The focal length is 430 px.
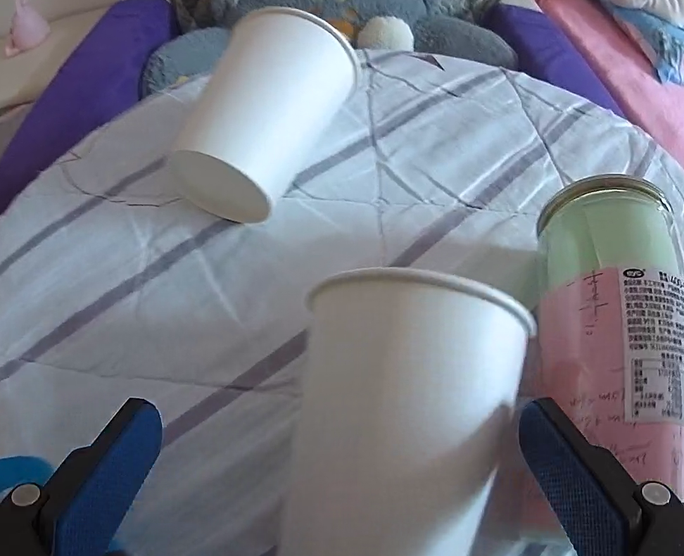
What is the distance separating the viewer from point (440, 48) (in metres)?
0.64

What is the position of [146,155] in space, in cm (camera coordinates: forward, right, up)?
(22.2, -11.1, 7.0)

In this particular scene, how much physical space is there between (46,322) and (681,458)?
24.8 cm

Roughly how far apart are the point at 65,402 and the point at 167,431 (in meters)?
0.05

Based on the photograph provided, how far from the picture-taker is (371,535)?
90 millimetres

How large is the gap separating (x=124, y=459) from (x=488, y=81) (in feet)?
1.00

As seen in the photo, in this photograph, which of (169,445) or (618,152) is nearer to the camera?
(169,445)

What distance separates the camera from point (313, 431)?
0.11 meters

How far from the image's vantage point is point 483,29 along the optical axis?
0.63 metres

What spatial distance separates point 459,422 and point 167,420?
10.9 centimetres

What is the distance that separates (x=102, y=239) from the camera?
0.19m

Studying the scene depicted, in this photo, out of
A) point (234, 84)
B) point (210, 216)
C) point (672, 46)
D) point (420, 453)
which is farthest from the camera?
point (672, 46)

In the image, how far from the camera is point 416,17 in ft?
2.13

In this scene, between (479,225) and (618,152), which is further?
(618,152)

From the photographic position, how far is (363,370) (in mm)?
104

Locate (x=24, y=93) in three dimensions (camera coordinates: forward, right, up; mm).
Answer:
(675, -674, 393)

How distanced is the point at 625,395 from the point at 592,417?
1.2 centimetres

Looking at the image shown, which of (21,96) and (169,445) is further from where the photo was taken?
(21,96)

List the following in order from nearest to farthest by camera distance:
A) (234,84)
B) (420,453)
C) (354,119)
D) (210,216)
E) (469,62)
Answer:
(420,453)
(234,84)
(210,216)
(354,119)
(469,62)

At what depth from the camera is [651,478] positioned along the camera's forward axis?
0.287 feet

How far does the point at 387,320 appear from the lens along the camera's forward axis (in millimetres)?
106

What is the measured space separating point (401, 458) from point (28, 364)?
0.17 m

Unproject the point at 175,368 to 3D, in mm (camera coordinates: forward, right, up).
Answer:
(161, -66, -36)
